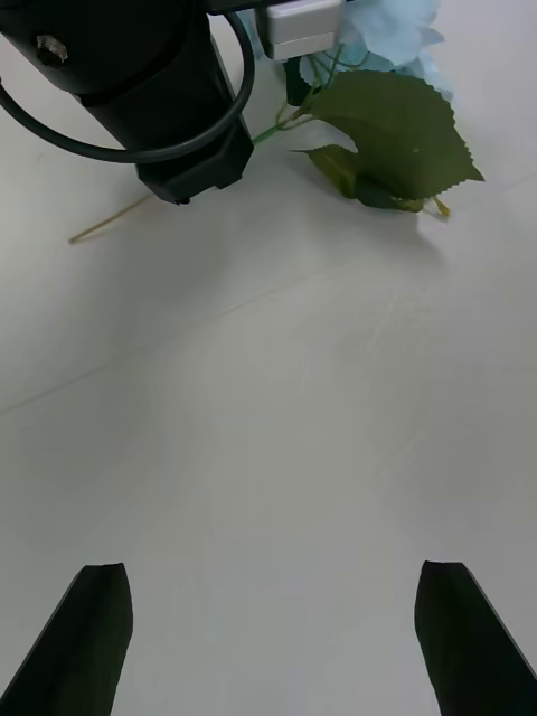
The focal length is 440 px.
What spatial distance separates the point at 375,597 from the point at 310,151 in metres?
0.286

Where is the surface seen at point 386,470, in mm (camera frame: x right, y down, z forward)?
(71, 63, 251)

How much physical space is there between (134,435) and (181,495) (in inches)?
1.90

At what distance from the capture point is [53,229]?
33.3cm

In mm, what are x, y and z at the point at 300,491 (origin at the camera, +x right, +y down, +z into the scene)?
(22, 76, 253)

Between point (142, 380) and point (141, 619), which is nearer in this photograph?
point (141, 619)

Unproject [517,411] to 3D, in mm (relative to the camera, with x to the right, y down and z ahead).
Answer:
(147, 30, 251)

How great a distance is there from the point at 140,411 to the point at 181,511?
0.068m

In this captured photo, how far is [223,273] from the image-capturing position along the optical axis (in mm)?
303

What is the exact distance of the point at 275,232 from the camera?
308 millimetres

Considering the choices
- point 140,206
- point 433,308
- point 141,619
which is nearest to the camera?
point 141,619

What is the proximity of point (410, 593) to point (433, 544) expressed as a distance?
0.028 m

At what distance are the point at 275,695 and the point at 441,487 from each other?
0.139 meters

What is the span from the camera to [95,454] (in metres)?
0.275

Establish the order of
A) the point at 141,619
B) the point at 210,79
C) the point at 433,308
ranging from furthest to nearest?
the point at 433,308 > the point at 141,619 > the point at 210,79

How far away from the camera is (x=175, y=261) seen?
12.23 inches

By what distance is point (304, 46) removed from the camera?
0.216m

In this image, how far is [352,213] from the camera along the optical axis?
305mm

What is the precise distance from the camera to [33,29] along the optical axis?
16.3 centimetres

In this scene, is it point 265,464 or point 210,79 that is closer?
point 210,79

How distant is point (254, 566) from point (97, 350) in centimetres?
17.0

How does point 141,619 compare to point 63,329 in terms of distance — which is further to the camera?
point 63,329

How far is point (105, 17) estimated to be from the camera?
0.167 m
